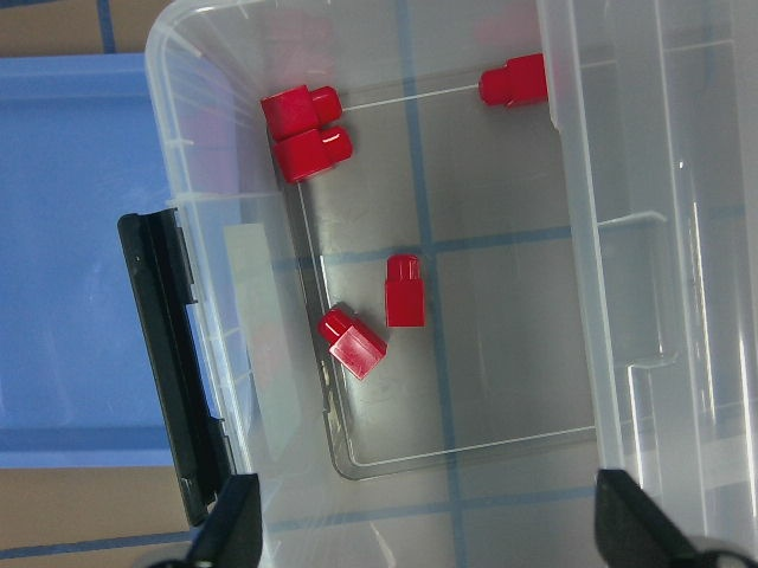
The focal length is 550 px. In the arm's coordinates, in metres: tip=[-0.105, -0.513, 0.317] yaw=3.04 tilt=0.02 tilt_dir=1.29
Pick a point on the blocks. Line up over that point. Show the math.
Blocks: pixel (403, 290)
Going straight down, the gripper lands at: (399, 312)
Offset right in the image ≈ 0.003 m
Offset up in the image ≈ 0.018 m
Image right, in the arm's axes = (cos(yaw), sin(yaw)) = (cos(3.04), sin(3.04)) = (-0.995, 0.101)
Image up, in the arm's axes = (-sin(yaw), cos(yaw)) = (-0.101, -0.995)
Move = offset right × image right + offset up × image up = 0.003 × (-0.995, 0.101) + 0.018 × (-0.101, -0.995) = (-0.005, -0.018) m
Target = tip + move = (-0.105, -0.513) + (-0.005, -0.018) = (-0.110, -0.531) m
Length of the move = √((-0.005)² + (-0.018)²) = 0.019 m
Lined up already (within 0.02 m)? 0.019 < 0.02, so yes
